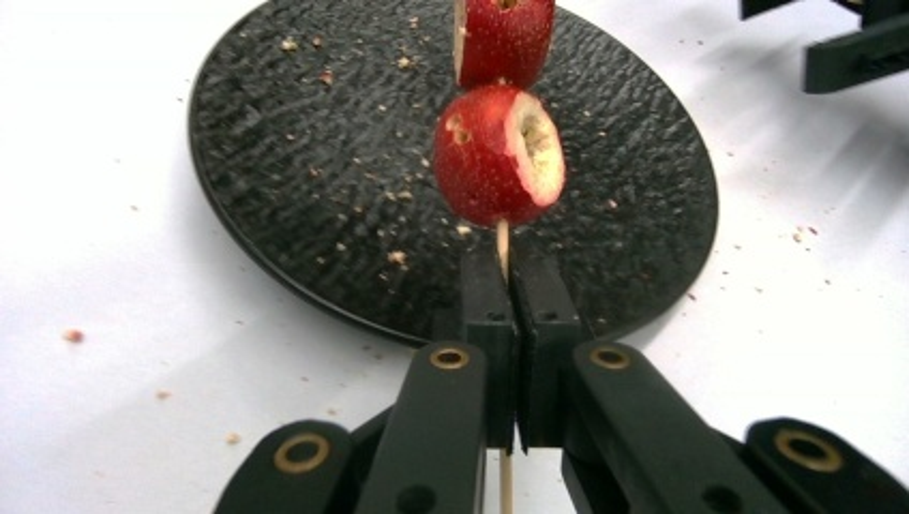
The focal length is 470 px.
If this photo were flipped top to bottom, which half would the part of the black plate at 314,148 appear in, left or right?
left

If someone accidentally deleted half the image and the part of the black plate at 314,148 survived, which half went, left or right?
right

